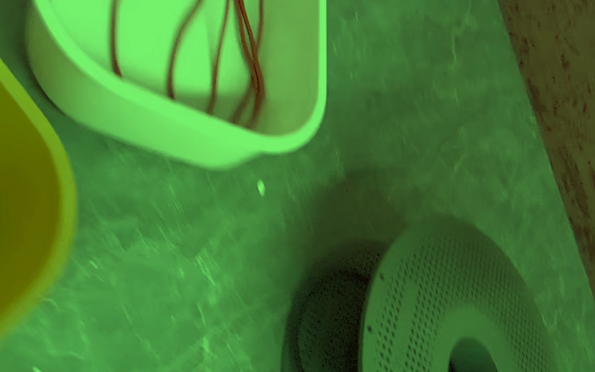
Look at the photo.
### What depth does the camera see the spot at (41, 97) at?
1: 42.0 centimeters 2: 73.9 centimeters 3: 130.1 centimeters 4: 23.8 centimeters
4

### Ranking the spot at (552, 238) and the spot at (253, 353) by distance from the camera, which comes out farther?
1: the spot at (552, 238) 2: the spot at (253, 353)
1

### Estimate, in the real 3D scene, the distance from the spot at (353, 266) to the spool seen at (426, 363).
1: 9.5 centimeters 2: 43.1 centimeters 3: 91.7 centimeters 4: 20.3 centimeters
1

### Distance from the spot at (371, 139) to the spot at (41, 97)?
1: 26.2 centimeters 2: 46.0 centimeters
1

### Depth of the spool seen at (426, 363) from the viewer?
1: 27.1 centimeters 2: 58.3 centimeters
1

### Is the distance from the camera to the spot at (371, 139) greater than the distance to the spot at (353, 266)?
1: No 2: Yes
2

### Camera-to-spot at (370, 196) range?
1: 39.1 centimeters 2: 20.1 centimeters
1

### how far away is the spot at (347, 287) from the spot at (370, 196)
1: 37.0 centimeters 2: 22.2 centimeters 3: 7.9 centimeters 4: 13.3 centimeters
3

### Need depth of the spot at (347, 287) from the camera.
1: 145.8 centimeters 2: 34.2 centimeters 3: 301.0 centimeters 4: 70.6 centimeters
2

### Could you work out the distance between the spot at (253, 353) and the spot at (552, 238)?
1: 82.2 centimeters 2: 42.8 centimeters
2

